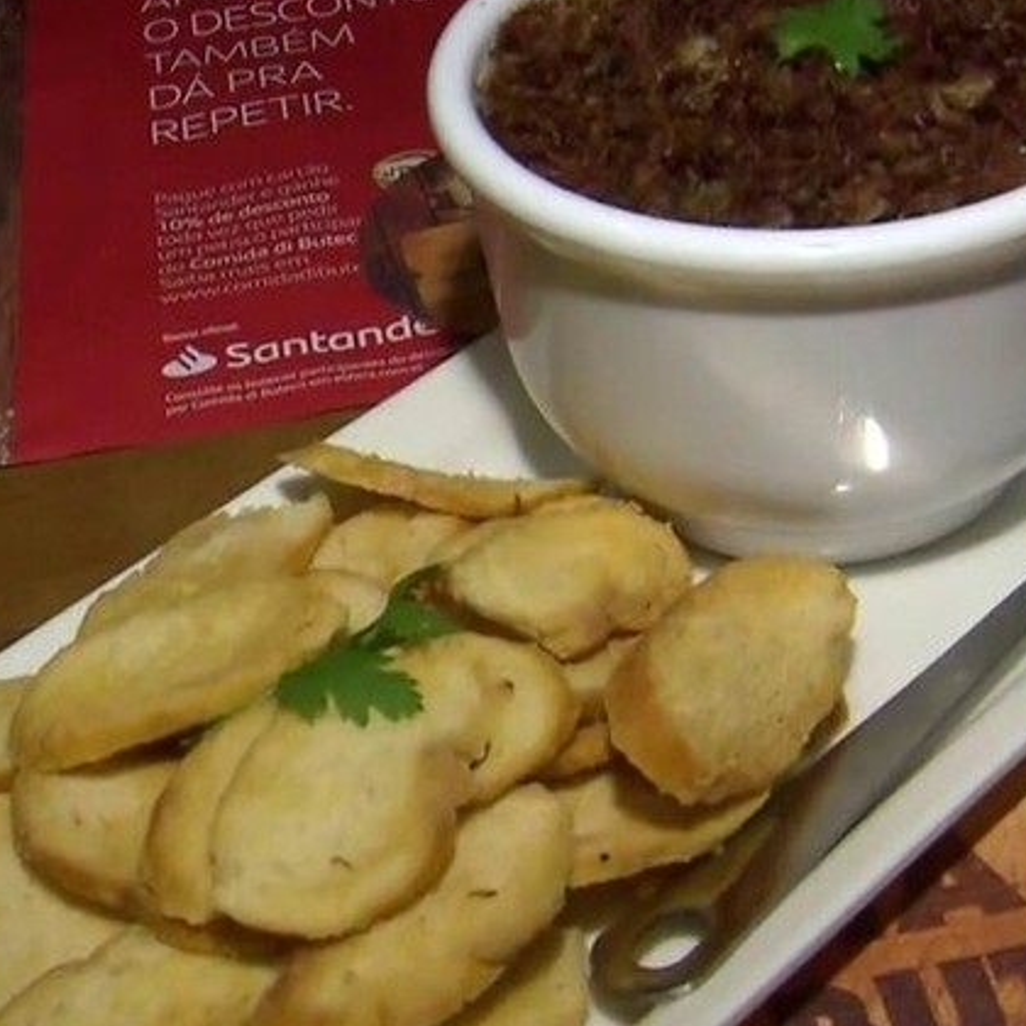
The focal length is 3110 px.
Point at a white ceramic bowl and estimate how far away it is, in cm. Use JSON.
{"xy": [812, 311], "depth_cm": 62.1}
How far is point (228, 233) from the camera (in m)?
0.833
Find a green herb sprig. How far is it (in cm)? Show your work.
Location: (370, 663)
Endpoints: (299, 716), (438, 572)
Size in pixels = √((438 - 299)² + (716 - 572)²) = 200 px
Actual size ≈ 3.7 cm
Depth = focal length · actual size / size in pixels = 3110 · 3.7 / 200 = 57.5 cm
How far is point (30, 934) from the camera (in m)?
0.582
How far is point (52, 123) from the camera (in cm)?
88.8
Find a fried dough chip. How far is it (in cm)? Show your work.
Location: (169, 670)
Endpoints: (15, 736), (338, 597)
Size in pixels = √((338 - 15)² + (736 - 597)²) = 352 px
Actual size ≈ 6.7 cm
Depth = focal length · actual size / size in pixels = 3110 · 6.7 / 352 = 59.2 cm
